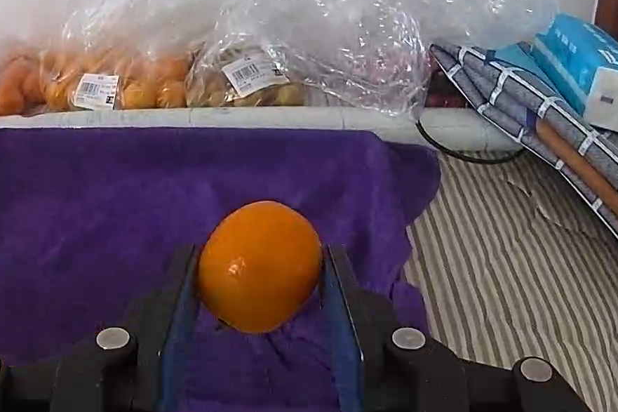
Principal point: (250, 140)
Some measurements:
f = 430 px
Question: Along the camera axes (x right, y forward, z up), how far is the blue-and-white tissue pack from the camera in each direction? Give signed values in meters.
Answer: 0.293, 0.275, 0.051

